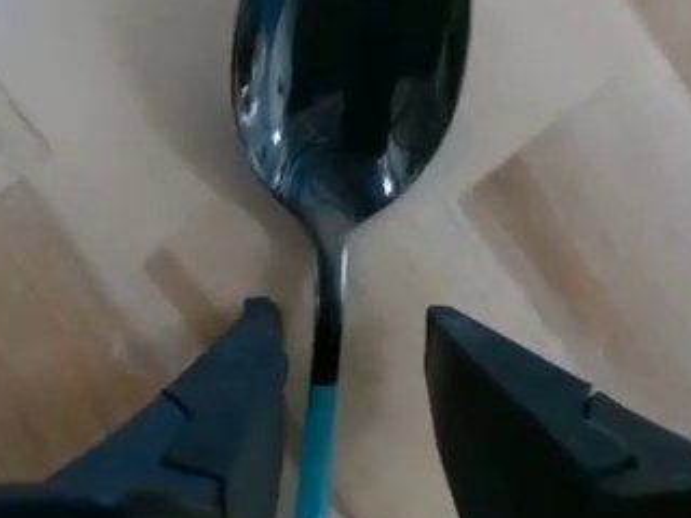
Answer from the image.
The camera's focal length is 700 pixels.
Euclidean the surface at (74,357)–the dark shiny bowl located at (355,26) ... 0.064 m
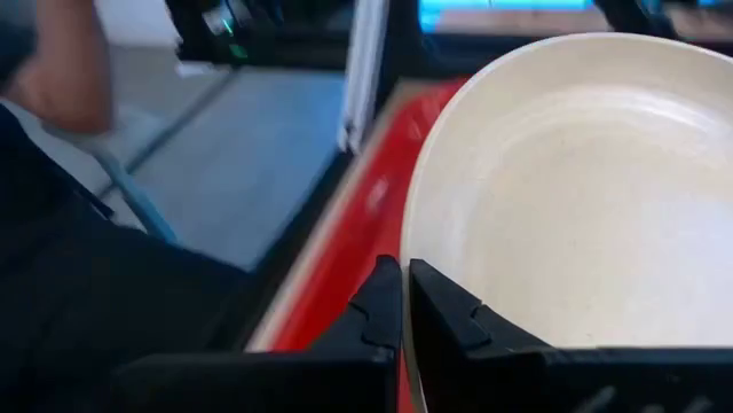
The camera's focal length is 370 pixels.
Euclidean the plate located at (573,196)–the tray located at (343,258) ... 0.124 m
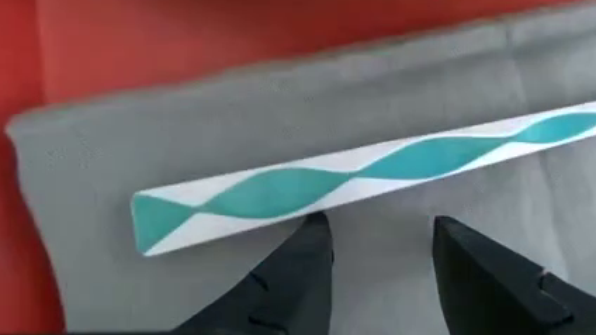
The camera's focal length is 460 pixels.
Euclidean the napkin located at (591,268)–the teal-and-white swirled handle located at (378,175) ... 0.058 m
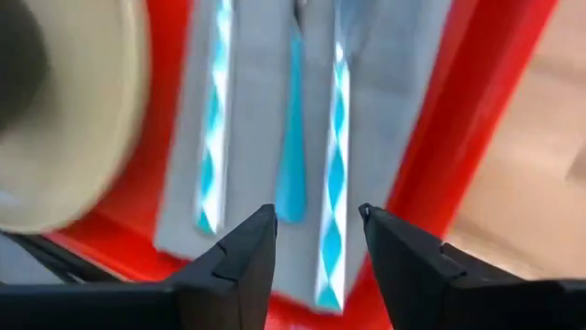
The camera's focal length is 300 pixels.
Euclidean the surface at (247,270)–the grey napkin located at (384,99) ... 0.106 m
